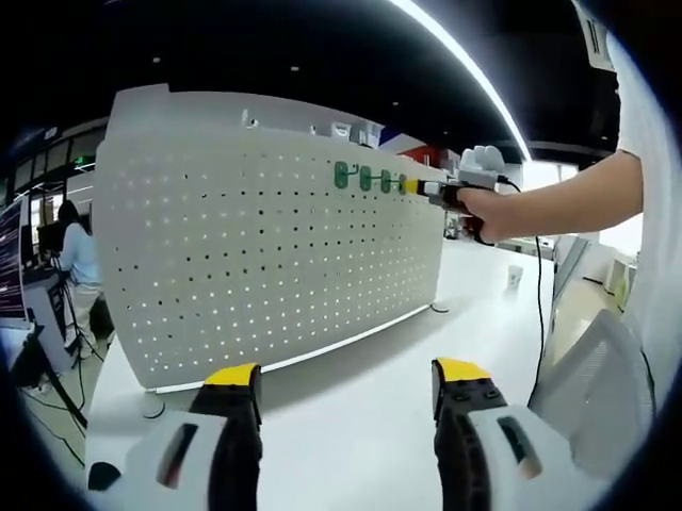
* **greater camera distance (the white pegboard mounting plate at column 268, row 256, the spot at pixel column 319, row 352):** the spot at pixel column 319, row 352
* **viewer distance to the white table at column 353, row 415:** 256 mm
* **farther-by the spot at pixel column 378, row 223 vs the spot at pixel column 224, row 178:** 173 mm
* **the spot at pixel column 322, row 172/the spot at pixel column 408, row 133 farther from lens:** the spot at pixel column 408, row 133
